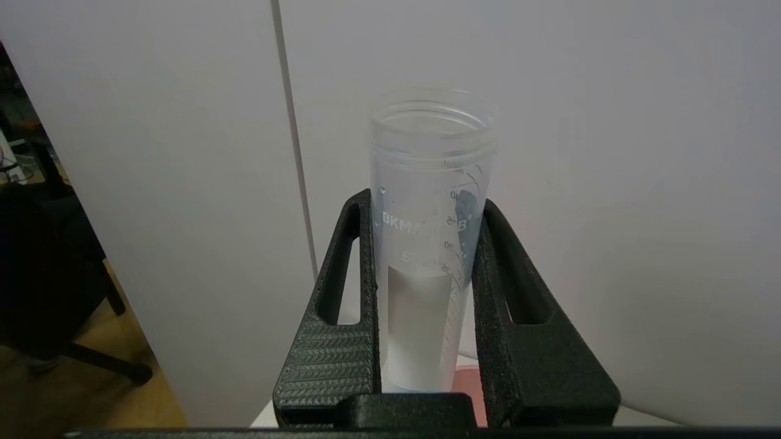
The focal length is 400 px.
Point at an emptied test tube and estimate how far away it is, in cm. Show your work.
Pixel: (424, 232)
Edges: (374, 240), (476, 240)
Apparent size = 476 − 374 = 102 px
True size ≈ 2.8 cm
Depth = focal length × true size ÷ apparent size = 400 × 2.8 ÷ 102 = 11.0 cm
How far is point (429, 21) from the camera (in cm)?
21.3
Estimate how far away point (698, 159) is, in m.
0.194
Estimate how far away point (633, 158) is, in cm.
20.6
